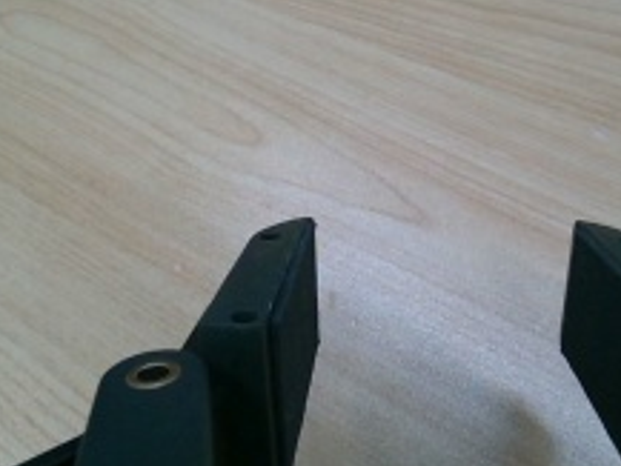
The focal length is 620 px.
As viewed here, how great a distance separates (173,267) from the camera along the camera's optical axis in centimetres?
14.5

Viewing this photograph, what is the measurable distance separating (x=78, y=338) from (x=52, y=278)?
18mm

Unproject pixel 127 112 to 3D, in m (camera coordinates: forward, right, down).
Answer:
(0.177, -0.049, -0.033)

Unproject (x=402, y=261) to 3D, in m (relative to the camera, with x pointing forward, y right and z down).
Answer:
(0.140, 0.021, 0.006)

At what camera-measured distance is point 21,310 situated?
0.143 m

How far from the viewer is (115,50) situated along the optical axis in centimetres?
19.4

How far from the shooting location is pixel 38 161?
0.556 ft

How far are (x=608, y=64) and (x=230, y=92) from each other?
4.23 inches

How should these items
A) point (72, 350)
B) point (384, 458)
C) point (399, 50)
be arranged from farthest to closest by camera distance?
point (399, 50)
point (72, 350)
point (384, 458)

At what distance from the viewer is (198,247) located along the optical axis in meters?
0.148

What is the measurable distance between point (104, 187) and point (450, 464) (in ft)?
0.348

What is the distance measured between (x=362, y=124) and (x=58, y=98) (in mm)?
85

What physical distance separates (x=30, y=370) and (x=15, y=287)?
2.2 cm

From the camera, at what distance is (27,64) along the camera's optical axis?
7.63 inches

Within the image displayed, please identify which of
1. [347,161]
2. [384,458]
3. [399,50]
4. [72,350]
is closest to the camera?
[384,458]

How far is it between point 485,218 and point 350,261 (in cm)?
3.4

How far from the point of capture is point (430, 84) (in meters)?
0.172

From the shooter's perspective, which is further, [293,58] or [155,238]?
[293,58]

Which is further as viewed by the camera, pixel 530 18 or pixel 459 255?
pixel 530 18

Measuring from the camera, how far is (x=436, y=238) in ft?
0.467

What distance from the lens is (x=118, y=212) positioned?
0.156 metres

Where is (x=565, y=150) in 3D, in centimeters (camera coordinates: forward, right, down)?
(15.3, 6.5, -2.1)

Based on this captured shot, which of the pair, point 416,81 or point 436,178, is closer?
point 436,178
